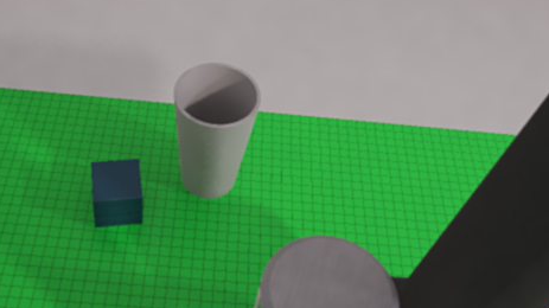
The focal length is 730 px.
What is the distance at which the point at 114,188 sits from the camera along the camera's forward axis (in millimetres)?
607

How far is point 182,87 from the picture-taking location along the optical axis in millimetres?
600

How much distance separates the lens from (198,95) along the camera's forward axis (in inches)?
24.73

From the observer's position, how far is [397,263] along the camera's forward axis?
650 millimetres

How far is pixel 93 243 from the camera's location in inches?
24.39

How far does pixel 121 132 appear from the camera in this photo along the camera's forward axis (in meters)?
0.696

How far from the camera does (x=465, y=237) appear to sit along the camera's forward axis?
0.337m

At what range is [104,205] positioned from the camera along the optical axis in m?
0.605

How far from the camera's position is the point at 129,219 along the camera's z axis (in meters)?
0.629
